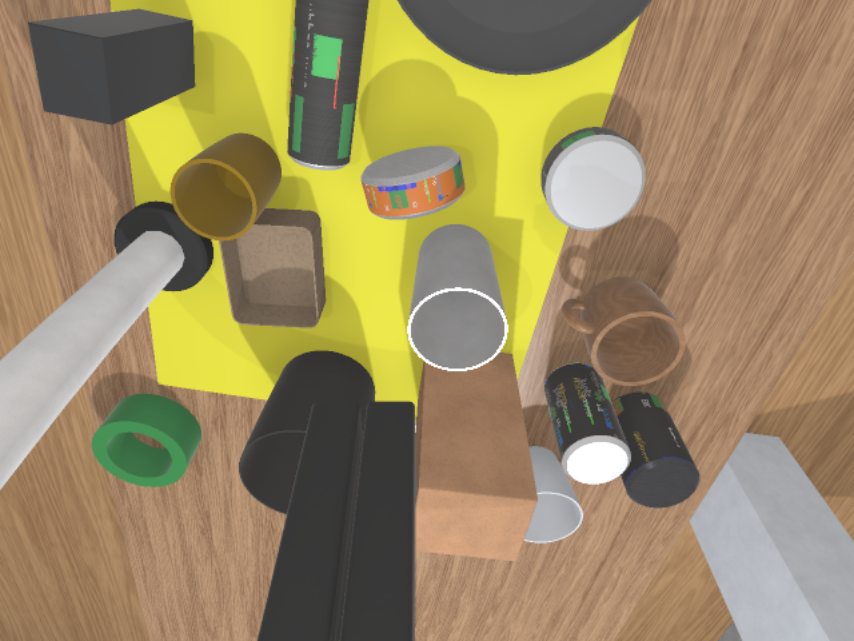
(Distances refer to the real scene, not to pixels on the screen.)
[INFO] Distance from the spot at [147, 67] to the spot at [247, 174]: 9.5 centimetres
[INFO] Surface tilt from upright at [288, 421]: 1 deg
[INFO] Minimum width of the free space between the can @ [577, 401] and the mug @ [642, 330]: 3.1 centimetres
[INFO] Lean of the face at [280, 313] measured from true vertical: 0 deg
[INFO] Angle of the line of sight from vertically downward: 33 deg
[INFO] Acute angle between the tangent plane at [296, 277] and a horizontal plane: 0 deg
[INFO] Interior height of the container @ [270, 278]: 3.9 centimetres
